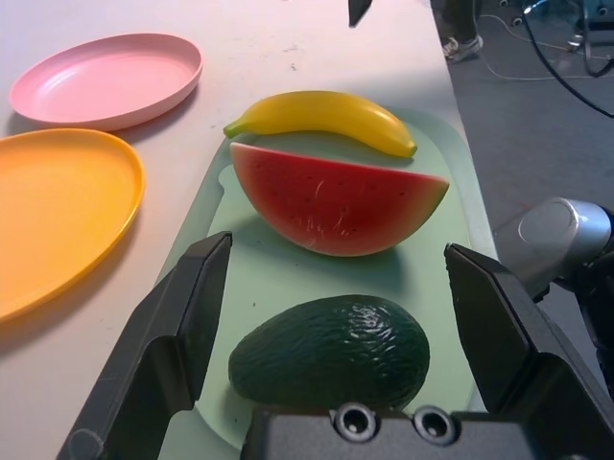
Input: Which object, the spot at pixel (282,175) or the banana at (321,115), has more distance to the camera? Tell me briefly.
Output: The farther one is the banana at (321,115).
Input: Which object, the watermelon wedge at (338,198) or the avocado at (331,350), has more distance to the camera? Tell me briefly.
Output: The farther one is the watermelon wedge.
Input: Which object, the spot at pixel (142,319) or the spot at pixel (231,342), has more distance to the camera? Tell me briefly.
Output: The farther one is the spot at pixel (231,342).
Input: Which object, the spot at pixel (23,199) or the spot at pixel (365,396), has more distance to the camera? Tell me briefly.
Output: The farther one is the spot at pixel (23,199).
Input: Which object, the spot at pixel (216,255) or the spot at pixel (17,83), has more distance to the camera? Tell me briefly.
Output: The farther one is the spot at pixel (17,83).
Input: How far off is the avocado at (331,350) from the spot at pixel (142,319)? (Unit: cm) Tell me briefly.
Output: roughly 8.9 centimeters
